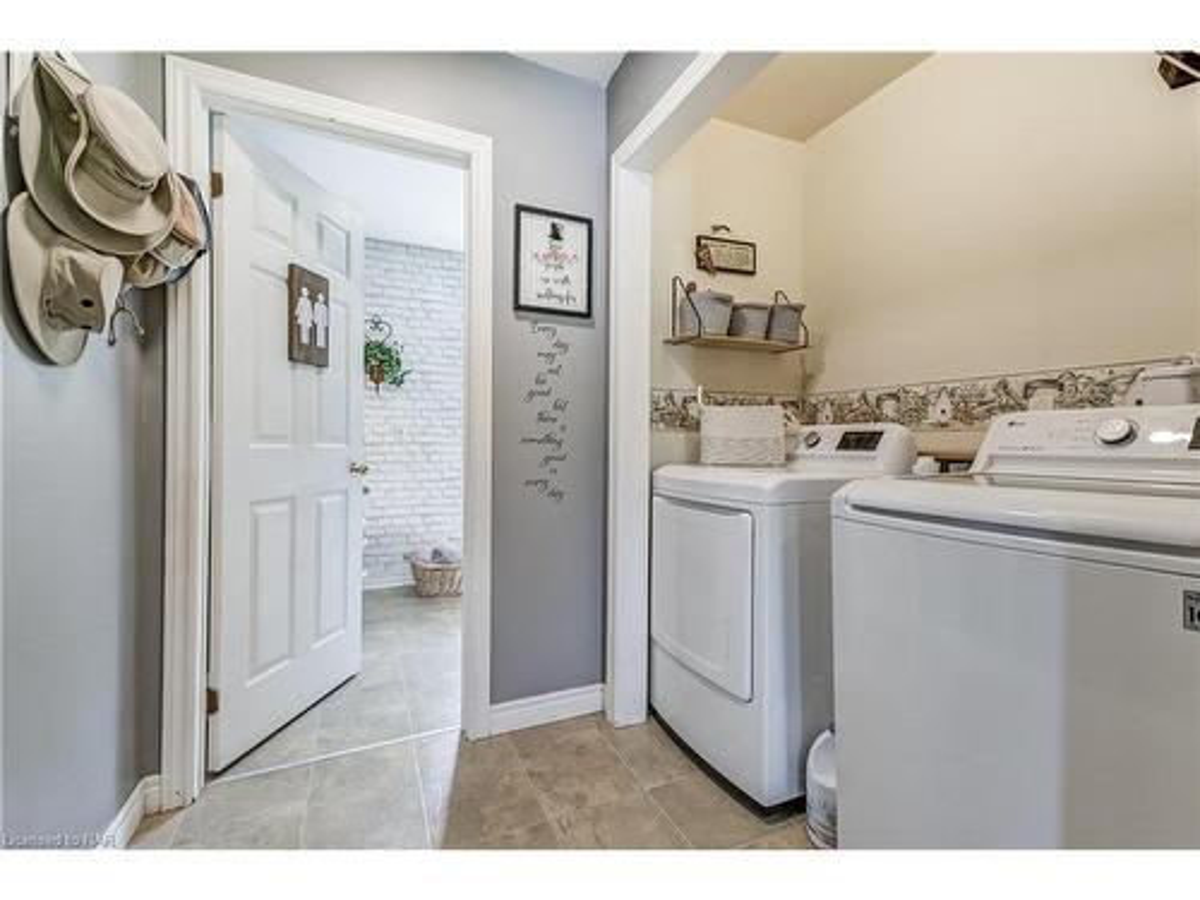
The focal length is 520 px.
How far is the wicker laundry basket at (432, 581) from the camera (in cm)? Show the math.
Opposite edges: (412, 578), (462, 578)
True size ~ 33.5 cm
Apparent size = 462 - 412 = 50 px
Distance = focal length * true size / apparent size = 520 * 33.5 / 50 = 348.4 cm
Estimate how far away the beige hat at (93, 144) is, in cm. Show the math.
Opposite edges: (37, 54), (154, 248)
True size ~ 42.7 cm
Apparent size = sqrt((154 - 37)**2 + (248 - 54)**2) = 227 px
Distance = focal length * true size / apparent size = 520 * 42.7 / 227 = 97.8 cm
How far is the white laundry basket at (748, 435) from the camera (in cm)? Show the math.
Opposite edges: (698, 435), (787, 435)
True size ~ 32.2 cm
Apparent size = 787 - 698 = 89 px
Distance = focal length * true size / apparent size = 520 * 32.2 / 89 = 188.1 cm
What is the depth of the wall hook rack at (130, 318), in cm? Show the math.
Opposite edges: (118, 292), (118, 342)
True size ~ 12.3 cm
Apparent size = 342 - 292 = 50 px
Distance = focal length * true size / apparent size = 520 * 12.3 / 50 = 127.9 cm
